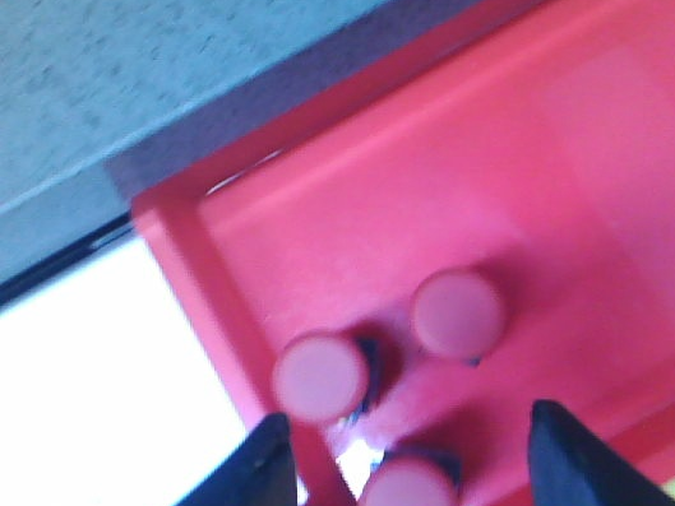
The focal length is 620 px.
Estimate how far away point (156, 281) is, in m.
0.340
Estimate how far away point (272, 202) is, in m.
0.340
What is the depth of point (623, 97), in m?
0.333
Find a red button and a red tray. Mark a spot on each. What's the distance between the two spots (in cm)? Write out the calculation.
Red button: pixel (410, 502), depth ≈ 23.7 cm
Red tray: pixel (608, 156), depth ≈ 32.9 cm
Gap across the image ≈ 18.2 cm
Depth gap = 32.9 - 23.7 = 9.2 cm
Total distance = sqrt(gap across the image^2 + depth gap^2) = sqrt(18.2^2 + 9.2^2) = 20.4 cm
